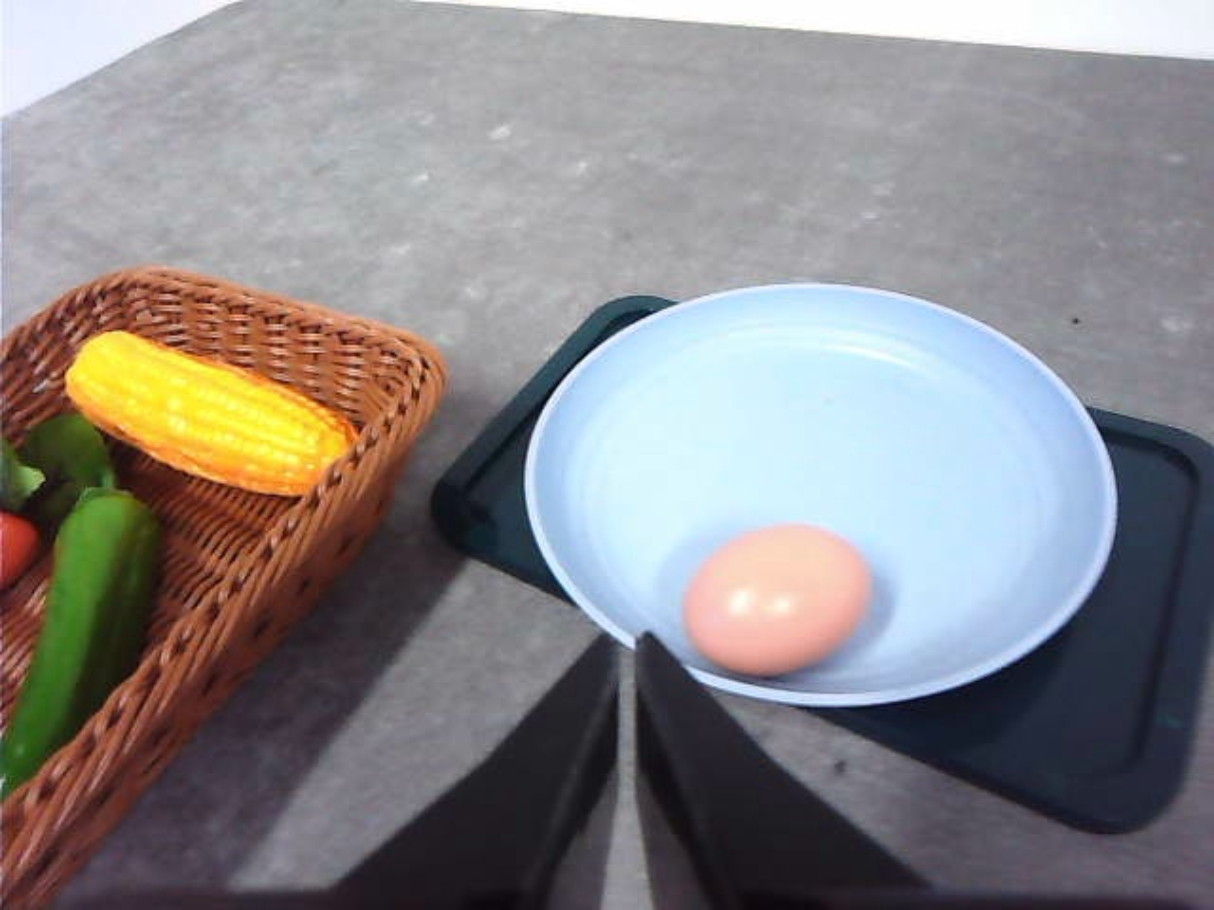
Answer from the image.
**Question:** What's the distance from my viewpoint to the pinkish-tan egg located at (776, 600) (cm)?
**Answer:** 24.7

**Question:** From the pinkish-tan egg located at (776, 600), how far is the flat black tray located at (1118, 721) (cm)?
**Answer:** 10.6

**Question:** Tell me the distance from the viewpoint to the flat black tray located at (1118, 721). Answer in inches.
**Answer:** 9.9

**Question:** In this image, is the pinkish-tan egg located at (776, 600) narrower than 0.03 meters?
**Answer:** no

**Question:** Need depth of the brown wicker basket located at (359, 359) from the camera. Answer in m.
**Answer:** 0.334

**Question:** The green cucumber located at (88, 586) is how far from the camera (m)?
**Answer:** 0.281

